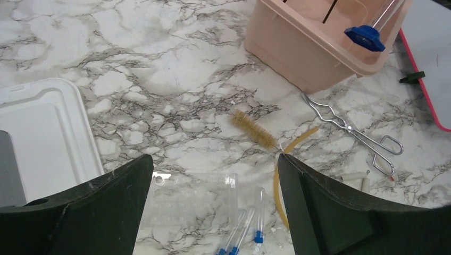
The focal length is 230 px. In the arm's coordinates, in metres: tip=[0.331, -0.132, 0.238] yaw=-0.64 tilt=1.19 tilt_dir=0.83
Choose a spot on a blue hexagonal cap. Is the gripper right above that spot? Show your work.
Blue hexagonal cap: pixel (364, 34)
Where the gripper would land: (187, 185)
Gap right in the image ~ 0.204 m
Gap up in the image ~ 0.179 m
Image right, in the arm's axes = (cos(yaw), sin(yaw)) = (cos(-0.64), sin(-0.64)) = (0.802, -0.597)
Image up, in the arm's axes = (-sin(yaw), cos(yaw)) = (0.597, 0.802)
Move = gap right * image right + gap up * image up = 0.204 * (0.802, -0.597) + 0.179 * (0.597, 0.802) = (0.270, 0.022) m
New position = tip + move = (0.331, -0.132) + (0.270, 0.022) = (0.601, -0.110) m
Length of the move = sqrt(0.270**2 + 0.022**2) = 0.271 m
Lined up (within 0.02 m)? 0.271 >= 0.02, so no
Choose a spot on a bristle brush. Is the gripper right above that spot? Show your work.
Bristle brush: pixel (259, 135)
Where the gripper would land: (187, 185)
Gap right in the image ~ 0.113 m
Gap up in the image ~ 0.081 m
Image right, in the arm's axes = (cos(yaw), sin(yaw)) = (cos(-0.64), sin(-0.64)) = (0.802, -0.597)
Image up, in the arm's axes = (-sin(yaw), cos(yaw)) = (0.597, 0.802)
Move = gap right * image right + gap up * image up = 0.113 * (0.802, -0.597) + 0.081 * (0.597, 0.802) = (0.139, -0.002) m
New position = tip + move = (0.331, -0.132) + (0.139, -0.002) = (0.470, -0.134) m
Length of the move = sqrt(0.139**2 + (-0.002)**2) = 0.139 m
Lined up (within 0.02 m)? 0.139 >= 0.02, so no
